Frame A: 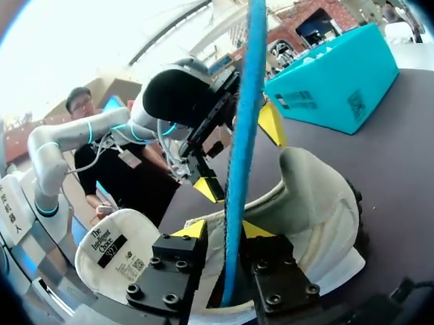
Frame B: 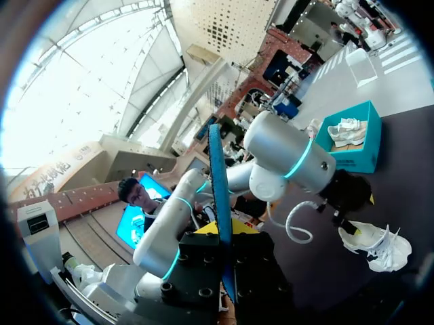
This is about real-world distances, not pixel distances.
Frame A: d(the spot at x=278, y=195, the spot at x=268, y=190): 16.7cm.
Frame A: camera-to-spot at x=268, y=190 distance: 27.5cm.
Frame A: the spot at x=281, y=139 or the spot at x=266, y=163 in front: The spot at x=281, y=139.
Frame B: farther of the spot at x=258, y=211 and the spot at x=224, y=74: The spot at x=224, y=74.
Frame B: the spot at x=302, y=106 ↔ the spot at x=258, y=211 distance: 377.5cm.
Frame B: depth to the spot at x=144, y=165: 612.1cm.
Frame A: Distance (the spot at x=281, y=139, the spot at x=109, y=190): 90.8cm.
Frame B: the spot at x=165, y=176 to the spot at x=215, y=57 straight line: 652.9cm.
